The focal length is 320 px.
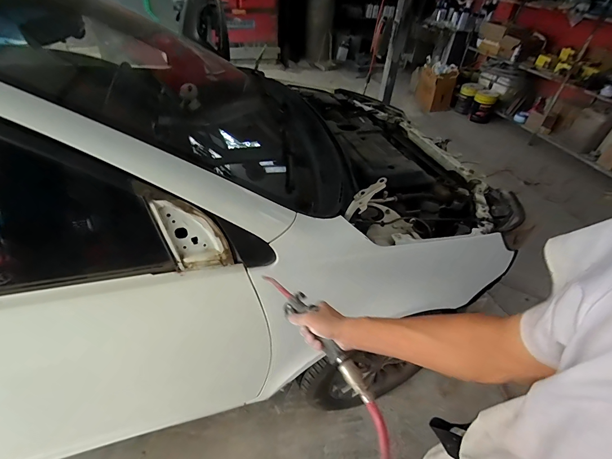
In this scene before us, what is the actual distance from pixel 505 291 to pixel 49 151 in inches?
82.21

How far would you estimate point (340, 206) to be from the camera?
868 mm

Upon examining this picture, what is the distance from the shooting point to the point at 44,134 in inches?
21.63

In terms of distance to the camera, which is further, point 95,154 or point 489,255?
point 489,255

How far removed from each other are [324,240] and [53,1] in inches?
58.78

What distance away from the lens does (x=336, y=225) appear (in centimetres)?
80.7

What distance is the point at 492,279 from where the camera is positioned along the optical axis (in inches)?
41.66

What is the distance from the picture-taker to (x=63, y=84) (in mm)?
1492

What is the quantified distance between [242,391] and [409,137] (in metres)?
1.439

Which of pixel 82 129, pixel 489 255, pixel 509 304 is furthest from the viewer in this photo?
pixel 509 304

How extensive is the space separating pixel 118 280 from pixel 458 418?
1.391 meters

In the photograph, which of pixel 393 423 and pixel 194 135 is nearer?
pixel 194 135

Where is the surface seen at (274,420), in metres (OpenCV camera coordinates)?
(-0.131, 0.786, 1.318)

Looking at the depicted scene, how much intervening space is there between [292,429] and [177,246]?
3.279ft

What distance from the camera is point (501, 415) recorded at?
1.330ft

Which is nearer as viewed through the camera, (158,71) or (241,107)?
(241,107)

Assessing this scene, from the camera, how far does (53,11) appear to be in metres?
1.306

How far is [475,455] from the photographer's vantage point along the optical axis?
1.290ft

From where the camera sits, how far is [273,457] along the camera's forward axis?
1.235 m

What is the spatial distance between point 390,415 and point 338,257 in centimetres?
90.9

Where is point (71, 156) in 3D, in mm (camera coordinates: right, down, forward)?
(-418, -130, 573)

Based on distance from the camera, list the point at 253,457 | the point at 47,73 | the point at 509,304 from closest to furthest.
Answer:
the point at 253,457 → the point at 47,73 → the point at 509,304

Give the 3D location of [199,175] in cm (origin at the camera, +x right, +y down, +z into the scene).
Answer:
(-22.4, -11.3, 67.6)
